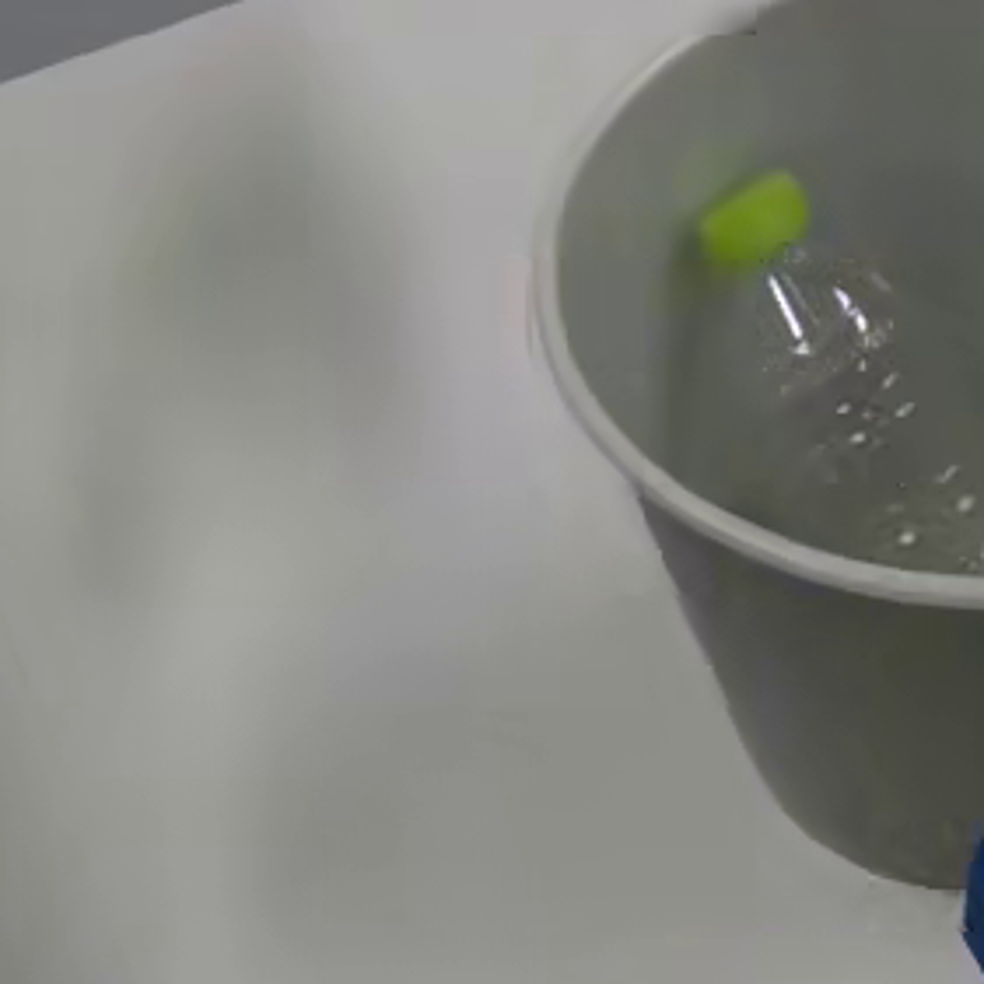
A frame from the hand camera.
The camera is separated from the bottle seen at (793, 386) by 0.455 m.
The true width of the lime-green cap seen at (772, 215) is 0.023 m.
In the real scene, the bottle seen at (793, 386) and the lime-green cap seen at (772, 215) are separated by 0.072 m, point to point.
